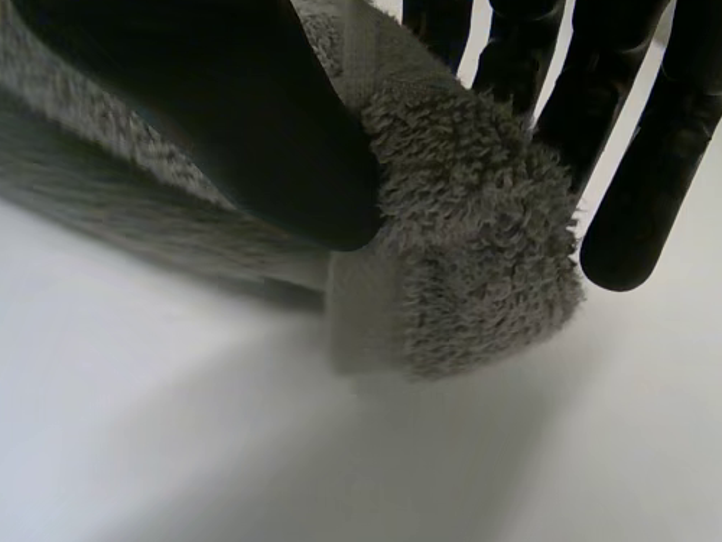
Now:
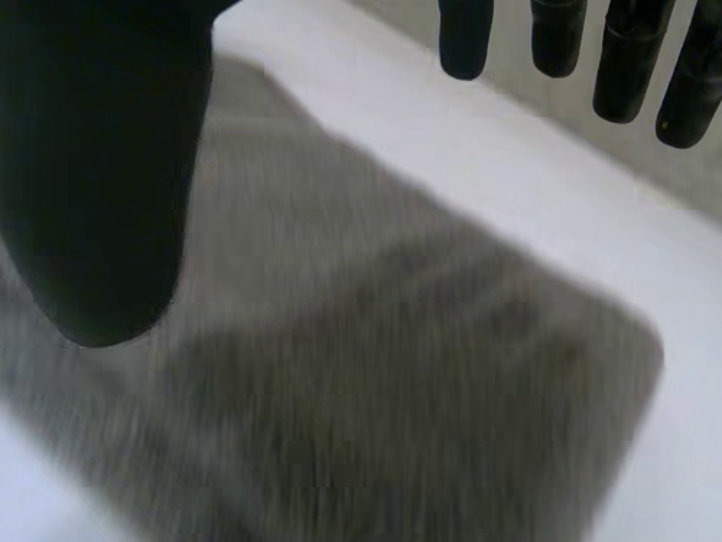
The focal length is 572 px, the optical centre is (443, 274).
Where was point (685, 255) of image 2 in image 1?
out of view
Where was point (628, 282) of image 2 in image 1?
[706, 211]
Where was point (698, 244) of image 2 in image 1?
out of view
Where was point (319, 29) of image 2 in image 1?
out of view
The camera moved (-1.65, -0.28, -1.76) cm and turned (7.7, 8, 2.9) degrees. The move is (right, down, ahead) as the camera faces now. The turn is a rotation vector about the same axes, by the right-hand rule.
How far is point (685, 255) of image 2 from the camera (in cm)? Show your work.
Same point in image 1: out of view, so can't triangulate
Depth ≈ 50.4 cm
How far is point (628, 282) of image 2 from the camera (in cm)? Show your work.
Same point in image 1: (706, 211)
Lens distortion: small
Without the rotation = (706, 211) rotated by (-7.7, -8, -2.9) degrees = (612, 279)
Shift in x = 612 − 628 = -16 px
Pixels from centre = 612 − 443 = 169 px
Depth = (focal length × move right − pixels from centre × move ahead) / shift = (572 × (-1.65) − 169 × (-1.76)) / (-16) = (-943.8 − (-297.44)) / (-16) = -646.36 / (-16) = 40.4 cm
